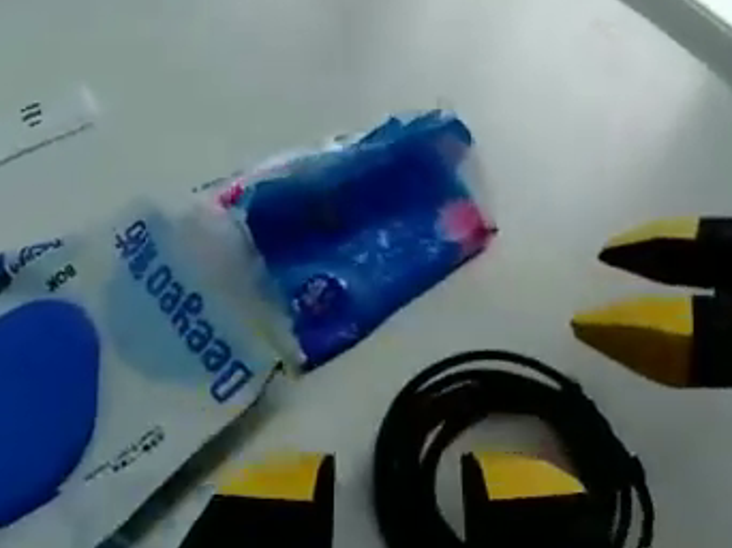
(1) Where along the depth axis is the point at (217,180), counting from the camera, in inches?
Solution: Around 9 in.
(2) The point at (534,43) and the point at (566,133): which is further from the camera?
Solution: It's the point at (534,43).
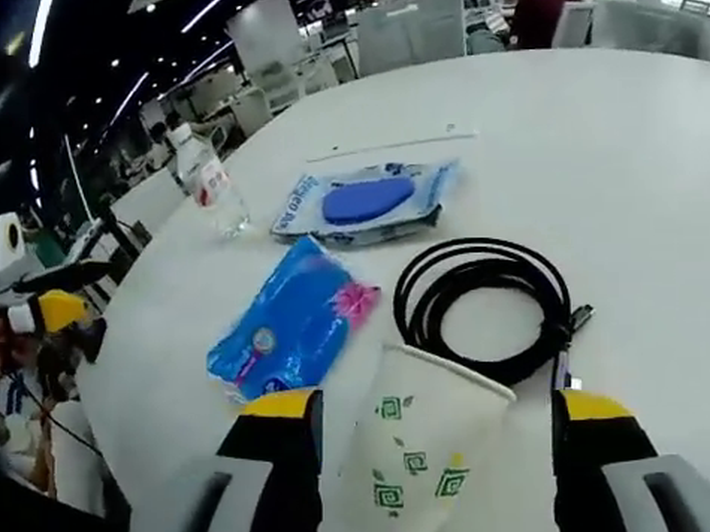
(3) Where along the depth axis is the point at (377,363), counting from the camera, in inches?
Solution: Around 8 in.
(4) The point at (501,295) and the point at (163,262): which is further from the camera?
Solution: It's the point at (163,262).
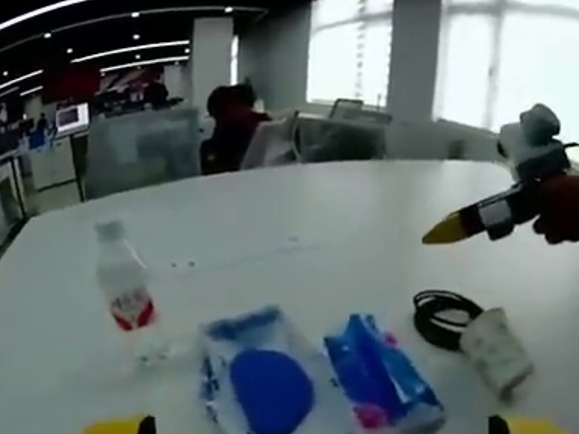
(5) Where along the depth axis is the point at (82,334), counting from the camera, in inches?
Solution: Around 14 in.
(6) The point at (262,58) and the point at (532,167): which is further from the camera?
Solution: It's the point at (262,58).
